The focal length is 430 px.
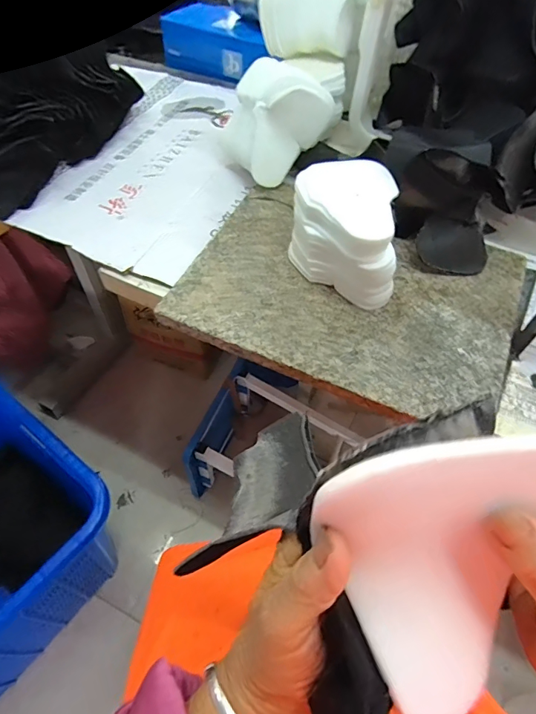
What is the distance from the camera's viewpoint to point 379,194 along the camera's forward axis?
1.590 feet

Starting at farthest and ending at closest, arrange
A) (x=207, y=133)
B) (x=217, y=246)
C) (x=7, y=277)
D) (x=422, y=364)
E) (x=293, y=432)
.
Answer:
(x=7, y=277)
(x=207, y=133)
(x=217, y=246)
(x=422, y=364)
(x=293, y=432)

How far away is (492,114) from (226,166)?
1.254ft

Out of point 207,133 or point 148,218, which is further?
point 207,133

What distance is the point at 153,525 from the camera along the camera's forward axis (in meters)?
1.066

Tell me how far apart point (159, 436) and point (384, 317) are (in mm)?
875

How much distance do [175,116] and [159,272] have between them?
0.398 m

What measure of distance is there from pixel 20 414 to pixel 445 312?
0.755 meters

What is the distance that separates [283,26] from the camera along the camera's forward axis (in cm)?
67.4

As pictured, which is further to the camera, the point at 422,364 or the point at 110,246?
the point at 110,246

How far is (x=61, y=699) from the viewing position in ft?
2.894

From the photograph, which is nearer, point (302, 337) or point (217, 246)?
point (302, 337)

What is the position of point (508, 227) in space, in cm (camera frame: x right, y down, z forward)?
(36.1, -19.4, 64.9)

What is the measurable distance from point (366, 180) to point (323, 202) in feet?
0.205

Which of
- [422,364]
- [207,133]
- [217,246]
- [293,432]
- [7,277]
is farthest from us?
[7,277]

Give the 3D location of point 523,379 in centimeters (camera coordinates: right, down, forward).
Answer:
(29.8, 2.6, 50.4)

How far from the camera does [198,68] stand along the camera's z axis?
88.9 centimetres

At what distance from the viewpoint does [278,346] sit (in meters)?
0.492

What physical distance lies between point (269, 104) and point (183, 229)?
0.203 meters

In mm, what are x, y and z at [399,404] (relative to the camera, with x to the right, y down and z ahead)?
(137, 50, 453)

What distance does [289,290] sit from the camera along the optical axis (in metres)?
0.538

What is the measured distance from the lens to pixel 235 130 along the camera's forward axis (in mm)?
656

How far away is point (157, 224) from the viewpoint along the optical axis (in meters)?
0.627
